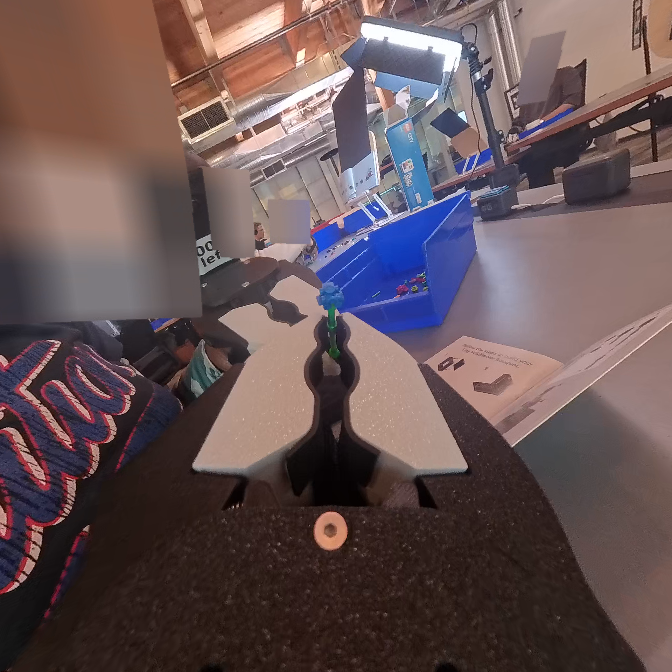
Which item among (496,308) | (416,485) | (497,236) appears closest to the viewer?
(416,485)

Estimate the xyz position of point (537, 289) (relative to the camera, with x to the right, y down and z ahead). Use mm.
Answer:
(225, -52, 314)

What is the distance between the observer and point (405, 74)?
2.474ft

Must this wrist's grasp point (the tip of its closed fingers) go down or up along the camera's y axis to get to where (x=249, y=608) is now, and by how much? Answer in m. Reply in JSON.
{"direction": "down", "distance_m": 0.048}

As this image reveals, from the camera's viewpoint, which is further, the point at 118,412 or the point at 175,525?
the point at 118,412

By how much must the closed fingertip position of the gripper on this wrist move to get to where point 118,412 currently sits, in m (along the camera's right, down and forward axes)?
(-0.152, 0.062, 0.055)

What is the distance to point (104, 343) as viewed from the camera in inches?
10.98

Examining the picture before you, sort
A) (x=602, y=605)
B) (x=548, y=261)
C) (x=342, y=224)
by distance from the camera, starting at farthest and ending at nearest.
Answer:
(x=342, y=224) → (x=548, y=261) → (x=602, y=605)

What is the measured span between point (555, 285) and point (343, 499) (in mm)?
309

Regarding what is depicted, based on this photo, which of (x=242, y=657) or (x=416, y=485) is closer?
(x=242, y=657)

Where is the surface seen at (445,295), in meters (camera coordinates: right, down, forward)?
(0.137, -0.051, 0.354)

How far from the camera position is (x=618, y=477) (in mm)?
138

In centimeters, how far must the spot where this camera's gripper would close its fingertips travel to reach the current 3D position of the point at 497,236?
53.2

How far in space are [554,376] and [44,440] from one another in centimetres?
28.5

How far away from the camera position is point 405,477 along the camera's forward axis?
2.51 inches

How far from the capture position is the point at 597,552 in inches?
4.73

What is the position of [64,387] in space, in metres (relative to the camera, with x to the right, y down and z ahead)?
(-0.177, 0.034, 0.184)

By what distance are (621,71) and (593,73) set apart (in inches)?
12.62

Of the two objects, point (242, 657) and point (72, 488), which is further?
point (72, 488)

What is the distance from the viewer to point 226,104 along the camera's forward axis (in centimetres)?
389.8

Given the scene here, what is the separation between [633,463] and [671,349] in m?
0.098

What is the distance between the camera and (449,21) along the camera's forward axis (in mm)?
4058

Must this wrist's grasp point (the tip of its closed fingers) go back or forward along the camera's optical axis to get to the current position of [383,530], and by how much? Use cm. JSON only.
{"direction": "back", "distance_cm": 9.5}

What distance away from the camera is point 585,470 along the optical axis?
0.484 ft

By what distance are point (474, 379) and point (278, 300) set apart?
17.0 cm

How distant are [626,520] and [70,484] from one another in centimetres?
27.1

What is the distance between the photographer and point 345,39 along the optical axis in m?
4.144
